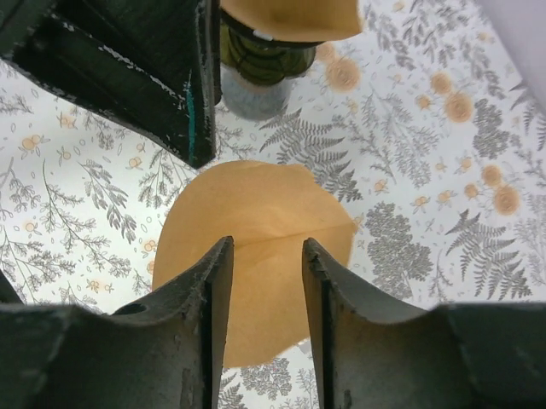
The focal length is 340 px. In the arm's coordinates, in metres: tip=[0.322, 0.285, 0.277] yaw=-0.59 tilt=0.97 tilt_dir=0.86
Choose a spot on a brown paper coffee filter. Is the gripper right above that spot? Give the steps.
Brown paper coffee filter: pixel (271, 206)
Spot straight below the gripper: (249, 240)
Error right in the image ~ 0.011 m
Error up in the image ~ 0.021 m
Image right, in the arm's axes = (cos(yaw), sin(yaw)) = (cos(-0.59), sin(-0.59)) = (0.831, -0.556)
Image up, in the arm's axes = (-sin(yaw), cos(yaw)) = (0.556, 0.831)
Move = error right * image right + error up * image up = 0.011 * (0.831, -0.556) + 0.021 * (0.556, 0.831) = (0.021, 0.011) m
Goal = tip + move = (0.322, 0.285) + (0.021, 0.011) = (0.343, 0.296) m
Distance to move = sqrt(0.021**2 + 0.011**2) = 0.024 m
Lined up (within 0.02 m)? 0.024 >= 0.02, so no
